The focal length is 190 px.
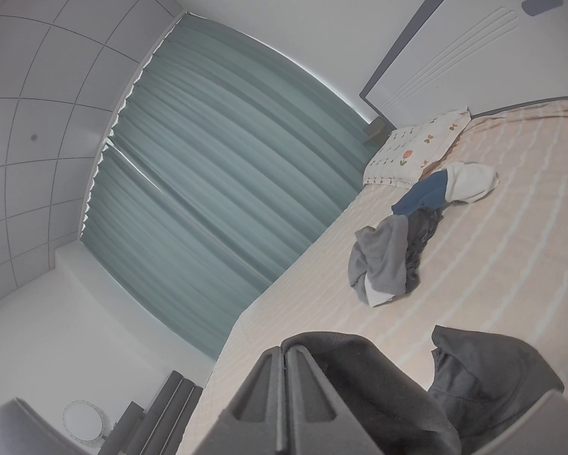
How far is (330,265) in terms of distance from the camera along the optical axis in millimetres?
886

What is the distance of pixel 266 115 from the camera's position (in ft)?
5.039

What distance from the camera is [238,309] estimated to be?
2.005 meters

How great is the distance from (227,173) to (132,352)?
2.524 meters

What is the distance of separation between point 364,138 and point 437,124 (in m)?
0.925

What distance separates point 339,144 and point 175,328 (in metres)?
2.911

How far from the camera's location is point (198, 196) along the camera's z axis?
1.752 meters

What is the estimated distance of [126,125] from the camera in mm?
1629

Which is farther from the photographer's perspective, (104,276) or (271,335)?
(104,276)

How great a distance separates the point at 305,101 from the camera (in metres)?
1.484

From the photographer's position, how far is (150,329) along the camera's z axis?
79.66 inches

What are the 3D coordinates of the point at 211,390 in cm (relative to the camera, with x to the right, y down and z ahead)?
(-41.1, 90.9, 81.7)

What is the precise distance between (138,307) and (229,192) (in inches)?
82.56

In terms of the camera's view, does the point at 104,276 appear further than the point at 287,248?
Yes

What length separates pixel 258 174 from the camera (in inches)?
65.18

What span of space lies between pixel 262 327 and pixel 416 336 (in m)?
0.873

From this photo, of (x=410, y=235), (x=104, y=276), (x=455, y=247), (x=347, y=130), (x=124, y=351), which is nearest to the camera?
(x=455, y=247)

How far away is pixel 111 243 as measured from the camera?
79.14 inches

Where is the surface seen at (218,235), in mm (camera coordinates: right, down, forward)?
(-644, 68, 1824)

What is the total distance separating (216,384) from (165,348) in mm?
1787

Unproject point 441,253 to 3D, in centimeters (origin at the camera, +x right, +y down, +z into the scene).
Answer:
(38.0, 5.4, 38.6)

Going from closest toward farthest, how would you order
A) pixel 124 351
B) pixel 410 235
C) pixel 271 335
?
pixel 410 235, pixel 271 335, pixel 124 351

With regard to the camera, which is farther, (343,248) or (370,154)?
(370,154)
